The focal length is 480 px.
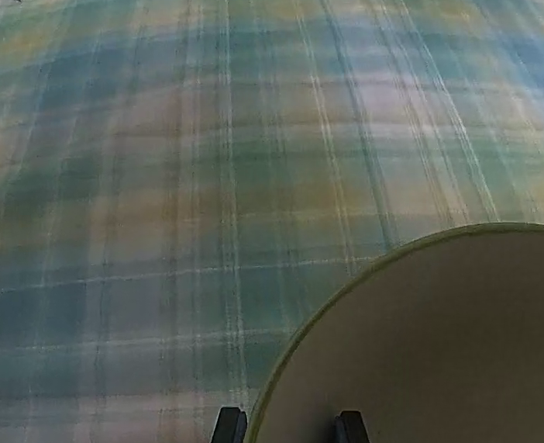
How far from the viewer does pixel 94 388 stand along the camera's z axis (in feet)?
0.559

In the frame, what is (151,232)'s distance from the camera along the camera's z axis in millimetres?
210

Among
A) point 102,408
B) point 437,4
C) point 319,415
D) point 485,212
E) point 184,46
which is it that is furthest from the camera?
point 437,4

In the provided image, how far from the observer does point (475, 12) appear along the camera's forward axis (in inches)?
12.78

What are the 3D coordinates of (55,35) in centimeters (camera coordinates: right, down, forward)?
(-15.7, -14.2, 30.6)

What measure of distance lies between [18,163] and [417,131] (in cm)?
21.7

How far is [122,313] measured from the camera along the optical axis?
7.41 inches

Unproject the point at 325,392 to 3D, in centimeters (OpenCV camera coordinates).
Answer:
(1.2, 3.9, 10.5)

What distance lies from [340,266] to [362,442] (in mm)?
113

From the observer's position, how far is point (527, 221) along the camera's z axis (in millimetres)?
216

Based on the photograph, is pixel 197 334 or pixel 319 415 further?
pixel 197 334

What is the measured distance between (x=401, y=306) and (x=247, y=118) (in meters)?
0.163

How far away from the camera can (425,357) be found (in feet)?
0.381

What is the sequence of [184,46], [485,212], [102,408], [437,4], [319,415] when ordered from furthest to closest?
[437,4] > [184,46] > [485,212] > [102,408] > [319,415]

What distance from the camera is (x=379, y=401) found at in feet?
0.374

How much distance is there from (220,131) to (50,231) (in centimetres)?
9.8

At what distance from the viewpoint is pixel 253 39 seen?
290 mm

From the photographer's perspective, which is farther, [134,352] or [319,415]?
[134,352]

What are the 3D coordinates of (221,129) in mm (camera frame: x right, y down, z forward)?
(-26, -48, 244)

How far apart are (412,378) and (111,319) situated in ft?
0.412

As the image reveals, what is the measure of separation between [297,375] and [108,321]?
11.3 cm

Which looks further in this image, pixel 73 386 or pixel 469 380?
pixel 73 386

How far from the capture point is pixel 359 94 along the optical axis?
10.27 inches
